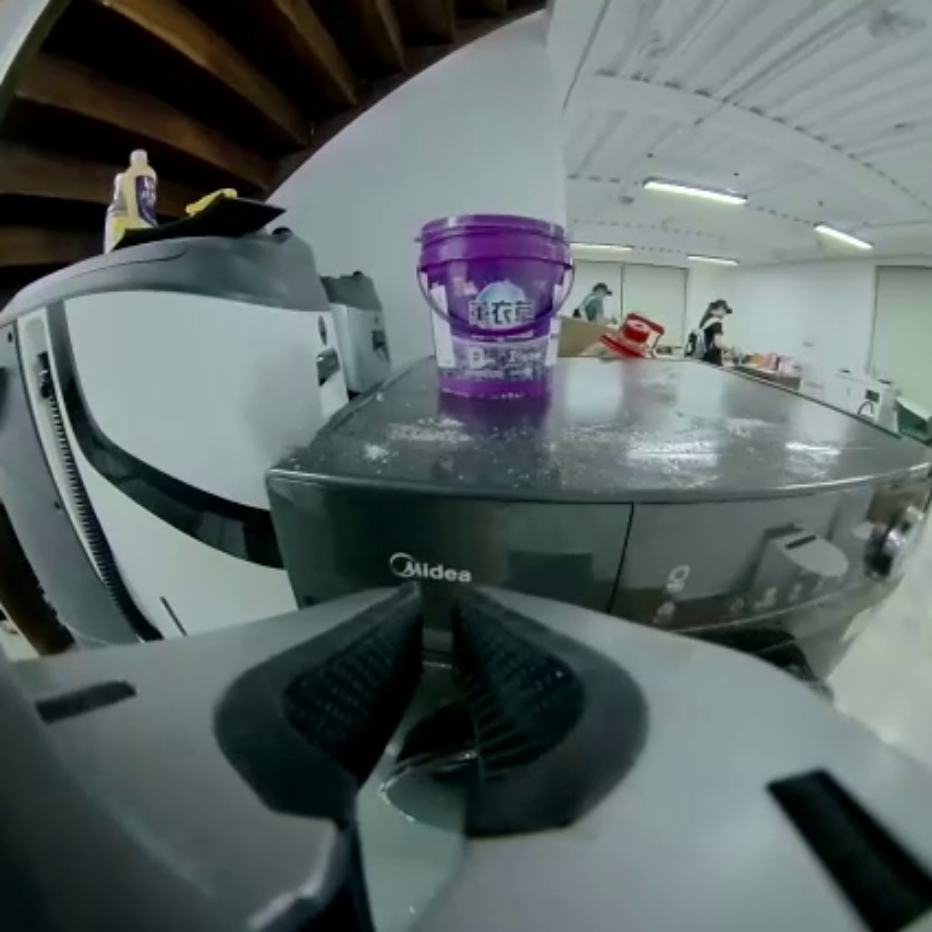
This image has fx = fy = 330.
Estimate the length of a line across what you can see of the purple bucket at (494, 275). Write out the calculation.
True size ≈ 13.2 cm
Edge pixels: (430, 305), (560, 305)
Size in the image = 560 - 430 = 130 px
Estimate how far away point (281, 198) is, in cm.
133.1
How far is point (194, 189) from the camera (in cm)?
106.1
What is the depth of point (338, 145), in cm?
125.2
